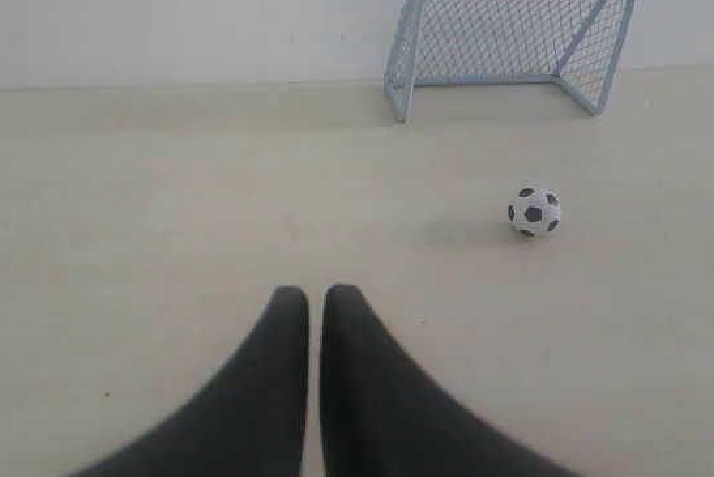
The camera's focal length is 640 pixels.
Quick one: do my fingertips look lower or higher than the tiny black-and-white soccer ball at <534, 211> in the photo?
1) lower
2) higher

1

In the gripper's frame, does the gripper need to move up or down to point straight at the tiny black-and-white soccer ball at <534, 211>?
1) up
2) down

2

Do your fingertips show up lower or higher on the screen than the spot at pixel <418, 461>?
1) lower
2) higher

2

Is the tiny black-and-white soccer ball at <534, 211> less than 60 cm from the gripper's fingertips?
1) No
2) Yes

2

